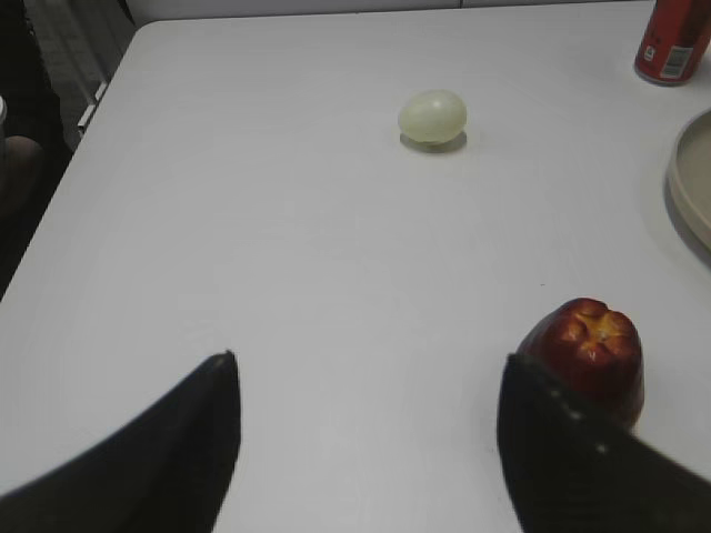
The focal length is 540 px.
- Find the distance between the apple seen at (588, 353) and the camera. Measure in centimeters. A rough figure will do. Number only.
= 28
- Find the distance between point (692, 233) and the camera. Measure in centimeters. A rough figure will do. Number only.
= 41
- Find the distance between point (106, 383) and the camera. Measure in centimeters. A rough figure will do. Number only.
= 35
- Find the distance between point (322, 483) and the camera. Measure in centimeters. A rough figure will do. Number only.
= 30
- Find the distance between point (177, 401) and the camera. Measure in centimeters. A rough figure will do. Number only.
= 9
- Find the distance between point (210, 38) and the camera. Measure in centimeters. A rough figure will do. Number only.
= 60
